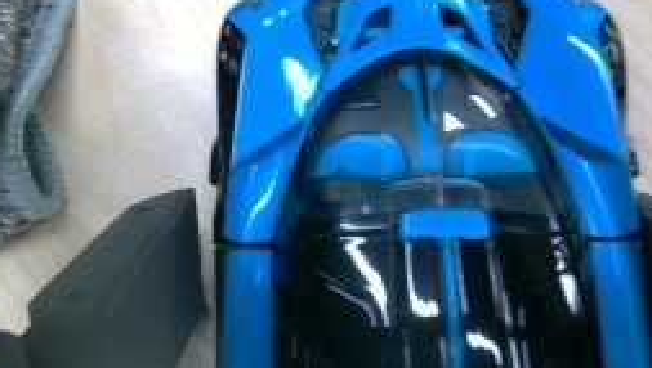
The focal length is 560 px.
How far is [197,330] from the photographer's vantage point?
0.291 ft

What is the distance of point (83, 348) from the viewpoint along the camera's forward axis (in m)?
0.06

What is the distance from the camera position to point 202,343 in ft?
0.29

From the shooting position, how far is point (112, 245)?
7.5cm

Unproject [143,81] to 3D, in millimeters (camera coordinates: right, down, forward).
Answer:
(-37, -21, 116)

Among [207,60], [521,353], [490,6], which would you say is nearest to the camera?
[521,353]

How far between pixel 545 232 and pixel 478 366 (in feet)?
0.06

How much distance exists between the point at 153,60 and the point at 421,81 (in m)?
0.06

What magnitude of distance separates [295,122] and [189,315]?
0.03 meters

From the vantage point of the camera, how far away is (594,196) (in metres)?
0.07

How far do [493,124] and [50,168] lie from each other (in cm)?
8.4

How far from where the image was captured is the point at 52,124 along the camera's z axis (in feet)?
0.38

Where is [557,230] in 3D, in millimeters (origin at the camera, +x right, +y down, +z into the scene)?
(29, 6, 70)

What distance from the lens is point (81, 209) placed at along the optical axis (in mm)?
109

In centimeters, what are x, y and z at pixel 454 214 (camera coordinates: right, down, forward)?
(1.5, 0.4, 6.6)

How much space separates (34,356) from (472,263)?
0.163ft

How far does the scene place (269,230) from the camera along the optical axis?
2.87 inches

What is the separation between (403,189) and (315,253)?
1.4cm

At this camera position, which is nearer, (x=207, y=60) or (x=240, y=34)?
(x=240, y=34)

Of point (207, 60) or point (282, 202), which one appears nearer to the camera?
point (282, 202)

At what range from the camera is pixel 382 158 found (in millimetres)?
74

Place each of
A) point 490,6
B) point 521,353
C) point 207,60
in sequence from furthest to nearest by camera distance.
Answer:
point 207,60, point 490,6, point 521,353
